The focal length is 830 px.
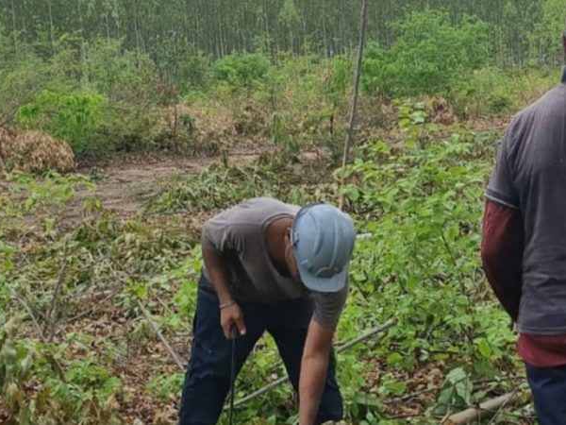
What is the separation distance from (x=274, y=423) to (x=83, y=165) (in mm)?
14026

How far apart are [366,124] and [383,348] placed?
11596 mm

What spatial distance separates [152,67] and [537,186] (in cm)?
2048

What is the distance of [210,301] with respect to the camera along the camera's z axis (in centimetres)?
336

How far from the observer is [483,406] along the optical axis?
3894mm

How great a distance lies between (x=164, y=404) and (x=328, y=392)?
1.39 meters

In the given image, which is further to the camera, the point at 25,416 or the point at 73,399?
the point at 73,399

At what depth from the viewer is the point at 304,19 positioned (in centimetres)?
5446

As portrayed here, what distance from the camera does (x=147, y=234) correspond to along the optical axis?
848 centimetres

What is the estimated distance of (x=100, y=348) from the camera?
17.9ft

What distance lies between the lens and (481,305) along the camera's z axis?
4.34 meters

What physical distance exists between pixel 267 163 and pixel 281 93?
37.4ft

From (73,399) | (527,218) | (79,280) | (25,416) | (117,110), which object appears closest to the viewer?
(527,218)

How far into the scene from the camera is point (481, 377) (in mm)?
4251

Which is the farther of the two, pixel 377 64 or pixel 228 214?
pixel 377 64

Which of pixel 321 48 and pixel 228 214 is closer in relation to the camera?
pixel 228 214

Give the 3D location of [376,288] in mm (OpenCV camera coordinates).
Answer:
(515, 416, 4569)

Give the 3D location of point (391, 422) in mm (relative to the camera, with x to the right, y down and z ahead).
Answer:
(495, 953, 3784)

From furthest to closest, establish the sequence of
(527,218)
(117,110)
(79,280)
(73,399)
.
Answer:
(117,110) → (79,280) → (73,399) → (527,218)

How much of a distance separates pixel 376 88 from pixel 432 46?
1.92m

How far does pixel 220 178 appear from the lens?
38.6ft

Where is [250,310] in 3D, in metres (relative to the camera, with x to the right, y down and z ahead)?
(-0.13, 0.39, 3.32)

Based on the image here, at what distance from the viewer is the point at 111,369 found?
504 cm
